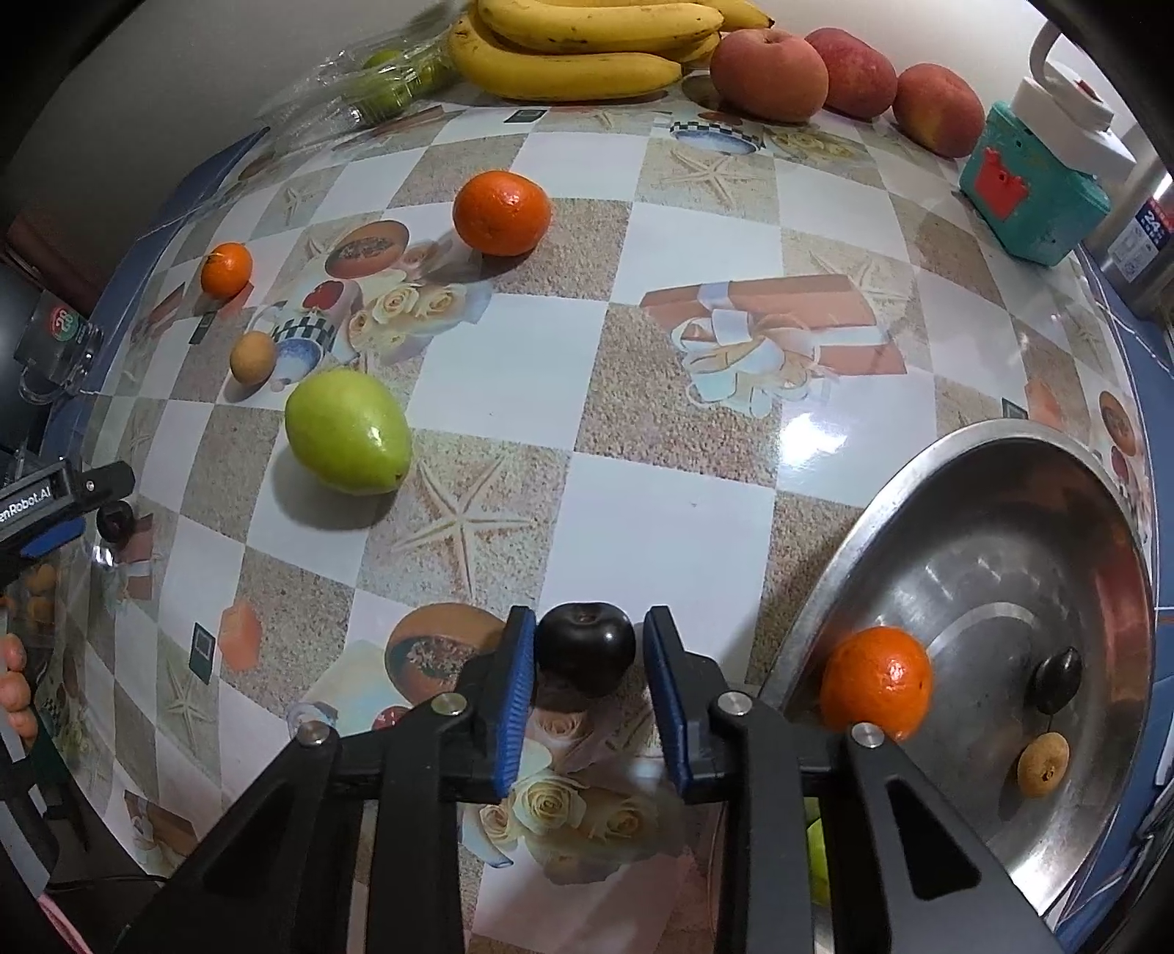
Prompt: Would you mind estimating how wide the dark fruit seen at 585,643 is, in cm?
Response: Around 2.6 cm, I'd say.

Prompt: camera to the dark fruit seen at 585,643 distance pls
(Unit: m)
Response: The depth is 0.109 m.

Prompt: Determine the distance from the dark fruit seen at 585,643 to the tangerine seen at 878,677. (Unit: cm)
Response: Best guess: 7.8 cm.

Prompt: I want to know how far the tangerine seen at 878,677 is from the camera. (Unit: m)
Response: About 0.091 m from the camera.

